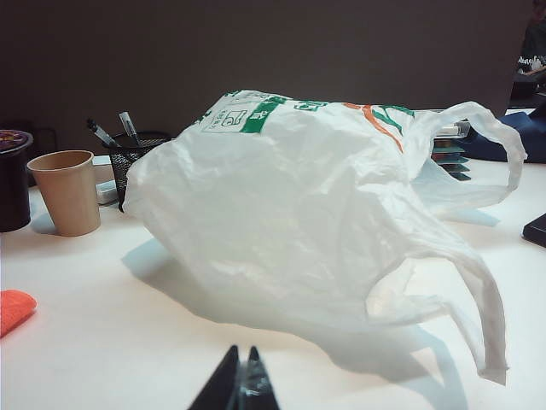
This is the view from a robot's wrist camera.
In the direction the gripper is pointing, how far off is the beige paper cup?
a) 52 centimeters
b) 77 centimeters
c) 35 centimeters

c

Robot self-check: advance 40 centimeters in gripper direction; still short of the bag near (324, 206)?
a) Yes
b) No

b

Could you tell me how far to the left or right the bag is from the fingers?
a) right: 4 centimeters
b) left: 4 centimeters

a

How far should you strafe to line up with the beige paper cup?
a) left: 25 centimeters
b) right: 25 centimeters

a

